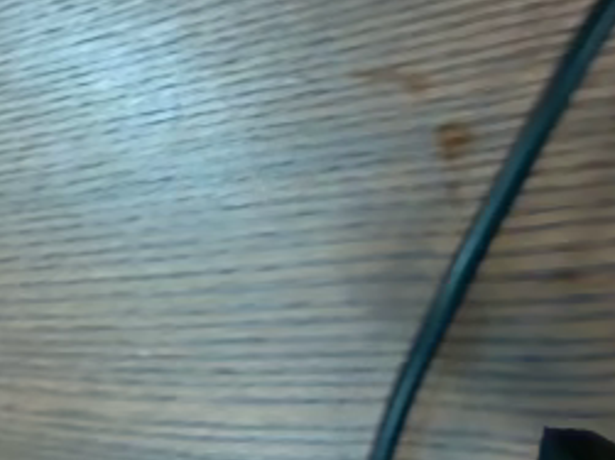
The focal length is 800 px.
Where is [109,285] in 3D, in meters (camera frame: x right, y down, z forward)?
(-0.040, 0.011, 0.158)

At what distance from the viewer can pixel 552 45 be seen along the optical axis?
0.375 feet

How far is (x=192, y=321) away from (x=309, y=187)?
37 millimetres

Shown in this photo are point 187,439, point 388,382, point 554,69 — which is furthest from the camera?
point 187,439

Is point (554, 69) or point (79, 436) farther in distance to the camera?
point (79, 436)

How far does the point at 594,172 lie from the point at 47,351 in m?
0.115

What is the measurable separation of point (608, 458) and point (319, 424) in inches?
2.37

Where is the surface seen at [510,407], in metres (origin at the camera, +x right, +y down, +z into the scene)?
(0.030, 0.026, 0.129)

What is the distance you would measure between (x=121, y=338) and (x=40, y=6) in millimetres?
69

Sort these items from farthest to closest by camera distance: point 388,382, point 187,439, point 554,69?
point 187,439, point 388,382, point 554,69

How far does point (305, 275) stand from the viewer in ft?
0.454

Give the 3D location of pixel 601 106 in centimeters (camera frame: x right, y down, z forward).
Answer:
(3.9, -1.7, 11.4)

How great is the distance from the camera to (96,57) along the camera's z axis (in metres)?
0.146

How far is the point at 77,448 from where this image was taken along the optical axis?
172 millimetres

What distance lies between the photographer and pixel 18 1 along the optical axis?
152 mm

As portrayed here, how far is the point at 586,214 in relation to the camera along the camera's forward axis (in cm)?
11.8

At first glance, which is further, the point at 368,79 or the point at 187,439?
the point at 187,439

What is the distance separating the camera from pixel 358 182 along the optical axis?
0.428 feet

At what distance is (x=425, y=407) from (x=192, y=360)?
0.045 meters

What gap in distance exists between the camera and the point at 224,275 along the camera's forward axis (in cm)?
14.6

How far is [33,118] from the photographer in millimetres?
157

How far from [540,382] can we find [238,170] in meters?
0.058

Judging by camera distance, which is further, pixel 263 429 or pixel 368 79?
pixel 263 429
